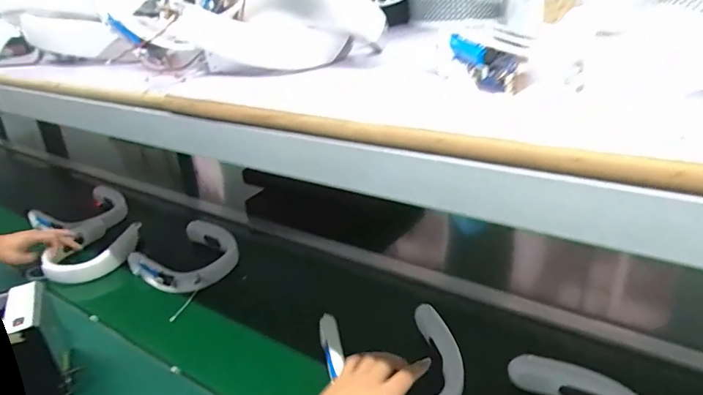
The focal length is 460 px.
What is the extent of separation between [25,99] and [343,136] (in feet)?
1.757

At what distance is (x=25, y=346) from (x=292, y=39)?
56.3 cm

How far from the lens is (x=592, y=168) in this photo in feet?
0.879

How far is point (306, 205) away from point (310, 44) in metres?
0.689

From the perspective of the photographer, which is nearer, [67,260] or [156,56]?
[156,56]

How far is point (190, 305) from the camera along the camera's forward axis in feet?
3.013

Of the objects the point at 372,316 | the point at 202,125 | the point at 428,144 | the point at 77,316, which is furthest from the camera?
the point at 372,316

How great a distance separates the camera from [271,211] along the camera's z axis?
1.249 metres

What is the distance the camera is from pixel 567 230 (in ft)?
0.996

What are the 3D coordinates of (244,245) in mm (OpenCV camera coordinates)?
(-305, 136, 1317)

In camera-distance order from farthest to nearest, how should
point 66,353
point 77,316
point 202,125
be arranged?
point 77,316, point 66,353, point 202,125

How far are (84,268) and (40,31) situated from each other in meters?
0.522

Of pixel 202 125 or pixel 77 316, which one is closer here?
pixel 202 125

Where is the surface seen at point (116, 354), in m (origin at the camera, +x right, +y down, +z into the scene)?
(-0.408, 0.273, 0.805)

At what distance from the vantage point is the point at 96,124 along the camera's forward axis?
22.68 inches

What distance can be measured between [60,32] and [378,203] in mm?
747

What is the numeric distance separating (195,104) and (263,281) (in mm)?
997

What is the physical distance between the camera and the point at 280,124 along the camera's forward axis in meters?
0.396

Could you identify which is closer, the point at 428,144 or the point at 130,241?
the point at 428,144

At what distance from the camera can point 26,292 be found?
71.8cm

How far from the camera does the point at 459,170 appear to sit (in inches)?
12.52

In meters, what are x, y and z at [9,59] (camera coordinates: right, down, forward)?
(-0.570, -0.230, 0.772)

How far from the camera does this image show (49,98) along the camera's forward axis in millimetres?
602
